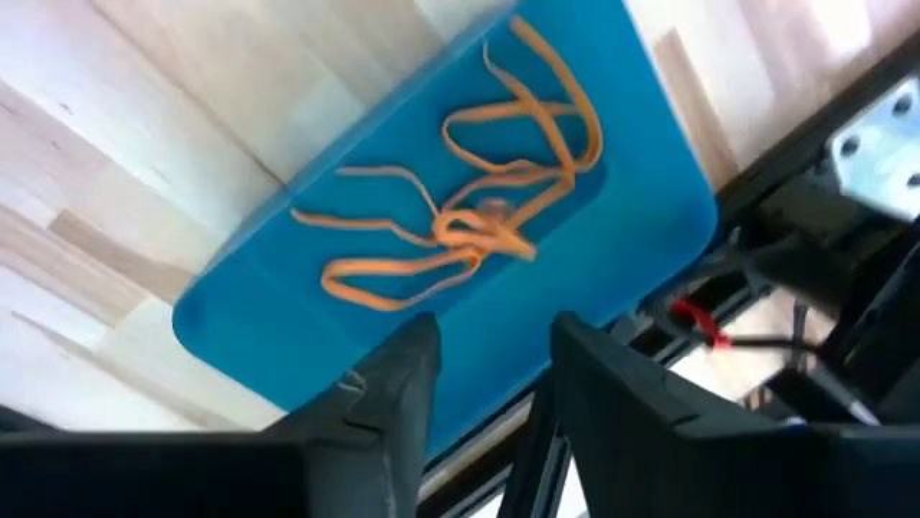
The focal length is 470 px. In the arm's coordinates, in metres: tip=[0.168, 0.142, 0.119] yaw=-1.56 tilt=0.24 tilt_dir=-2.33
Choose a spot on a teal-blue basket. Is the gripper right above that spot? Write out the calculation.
Teal-blue basket: at (295, 328)
Going straight down, the gripper lands at: (434, 157)
Offset right in the image ~ -0.076 m
Offset up in the image ~ -0.084 m
Image right, in the arm's axes = (cos(yaw), sin(yaw)) = (cos(-1.56), sin(-1.56)) = (0.011, -1.000)
Image up, in the arm's axes = (-sin(yaw), cos(yaw)) = (1.000, 0.011)
Move = offset right * image right + offset up * image up = -0.076 * (0.011, -1.000) + (-0.084) * (1.000, 0.011) = (-0.085, 0.075) m
Goal = tip + move = (0.168, 0.142) + (-0.085, 0.075) = (0.083, 0.217) m
Length of the move = sqrt((-0.085)**2 + 0.075**2) = 0.113 m
Lined up (within 0.02 m)? 0.113 >= 0.02, so no
